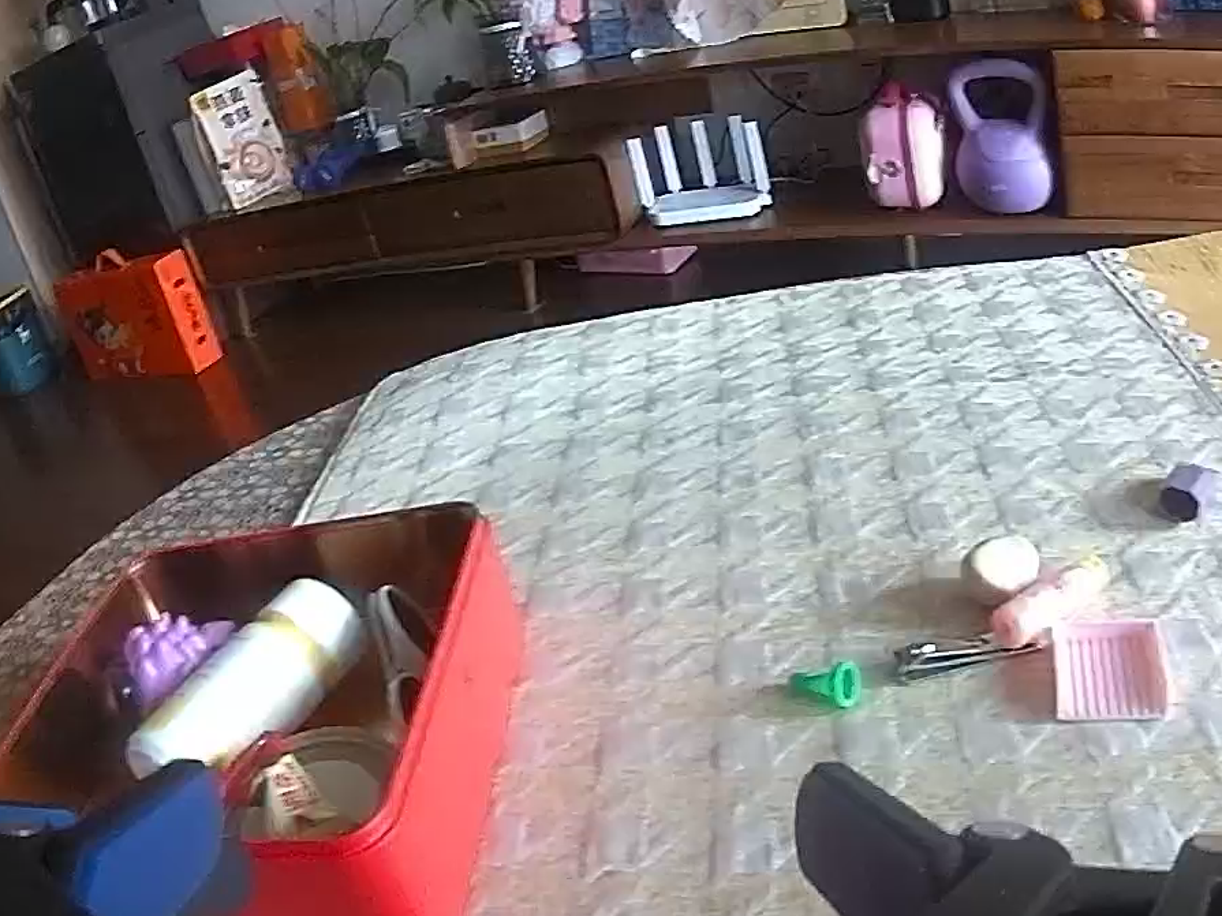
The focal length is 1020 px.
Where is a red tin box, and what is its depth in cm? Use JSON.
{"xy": [453, 781], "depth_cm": 33.2}
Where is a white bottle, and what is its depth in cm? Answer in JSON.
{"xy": [249, 672], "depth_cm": 38.8}
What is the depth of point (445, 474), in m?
0.583
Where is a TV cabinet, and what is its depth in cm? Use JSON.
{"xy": [808, 153], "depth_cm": 192.4}
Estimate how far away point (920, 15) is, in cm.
161.2
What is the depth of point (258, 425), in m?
2.055
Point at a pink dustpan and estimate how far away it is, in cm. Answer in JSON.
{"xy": [1109, 668], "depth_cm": 32.1}
